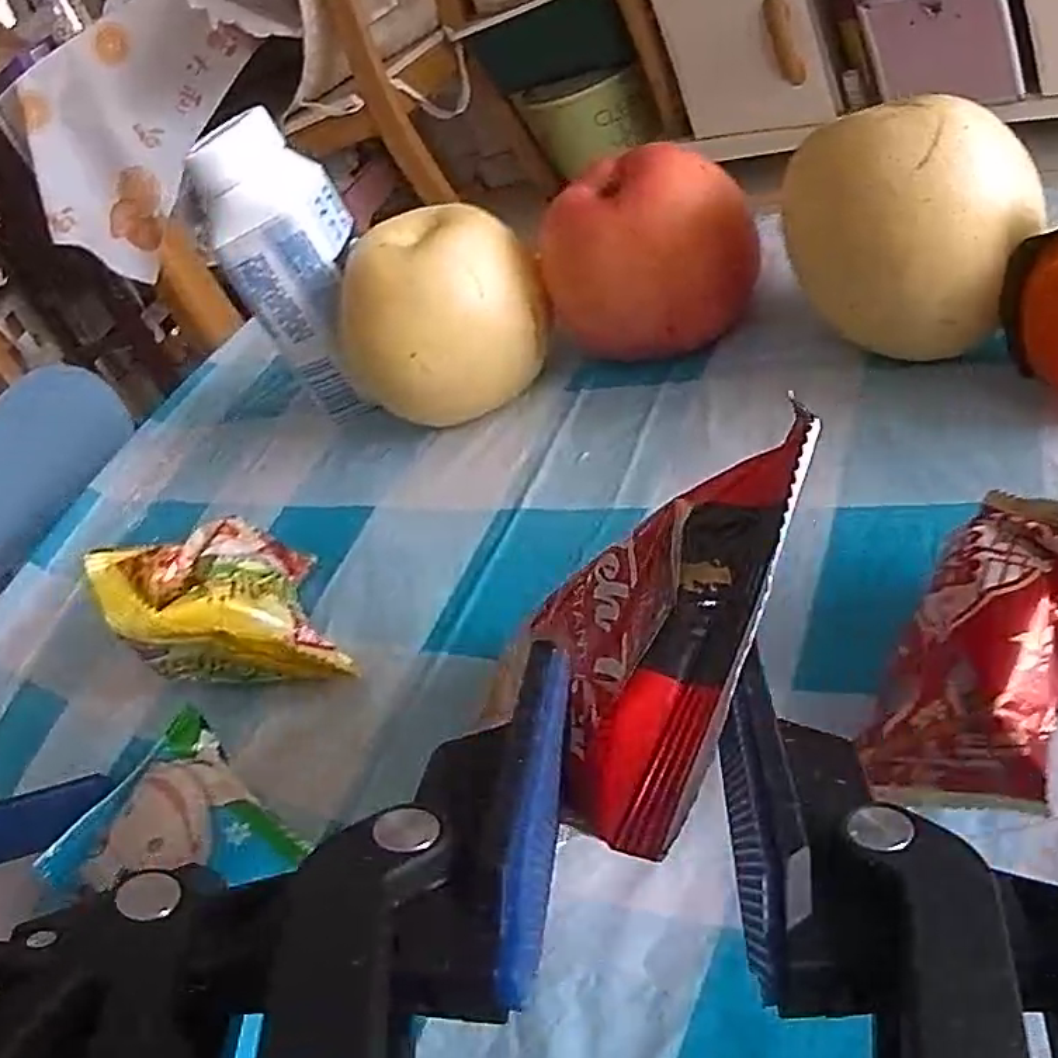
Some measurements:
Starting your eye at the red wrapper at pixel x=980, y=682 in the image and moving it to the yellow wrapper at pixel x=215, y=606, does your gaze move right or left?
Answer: Left.
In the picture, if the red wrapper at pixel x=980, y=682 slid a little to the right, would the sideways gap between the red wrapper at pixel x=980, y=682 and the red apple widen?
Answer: Yes.
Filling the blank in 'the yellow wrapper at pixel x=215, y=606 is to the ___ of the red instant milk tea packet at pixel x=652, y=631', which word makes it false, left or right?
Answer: Right.
